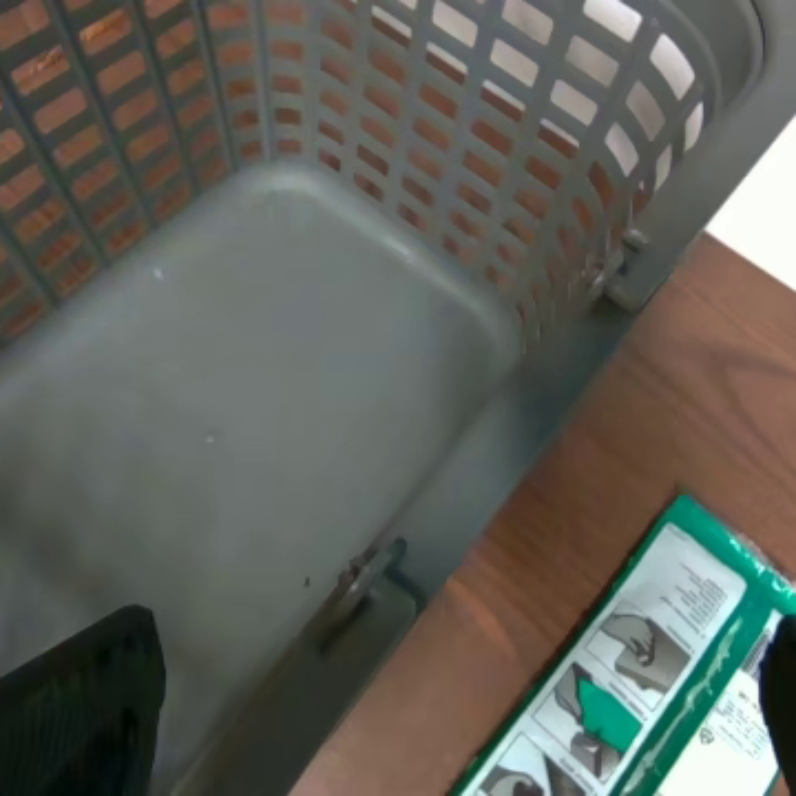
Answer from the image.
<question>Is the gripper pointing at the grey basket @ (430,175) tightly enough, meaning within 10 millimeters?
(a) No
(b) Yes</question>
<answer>(a) No</answer>
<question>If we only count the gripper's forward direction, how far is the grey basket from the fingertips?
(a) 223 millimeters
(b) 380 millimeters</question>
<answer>(b) 380 millimeters</answer>
